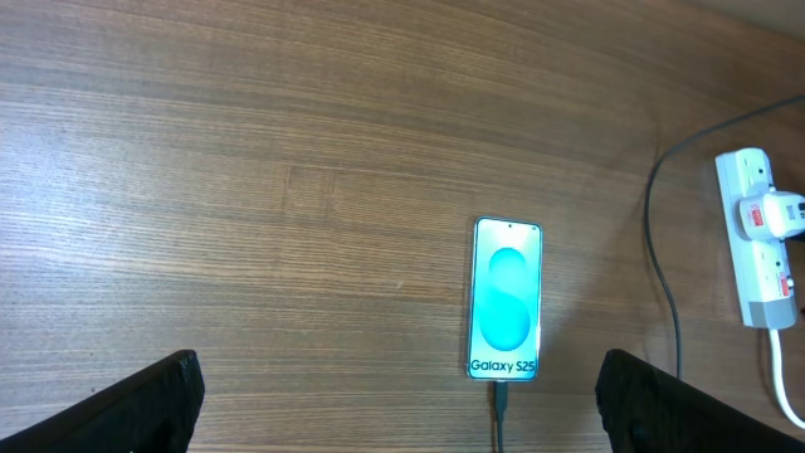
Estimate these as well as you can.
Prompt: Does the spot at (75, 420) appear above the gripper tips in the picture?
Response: no

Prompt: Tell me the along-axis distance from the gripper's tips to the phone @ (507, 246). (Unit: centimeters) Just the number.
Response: 26.6

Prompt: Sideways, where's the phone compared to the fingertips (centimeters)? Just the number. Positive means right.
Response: 9.8

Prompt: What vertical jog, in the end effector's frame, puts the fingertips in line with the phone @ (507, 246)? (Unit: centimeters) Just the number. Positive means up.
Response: -11.2

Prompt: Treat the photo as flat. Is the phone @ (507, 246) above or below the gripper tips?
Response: above

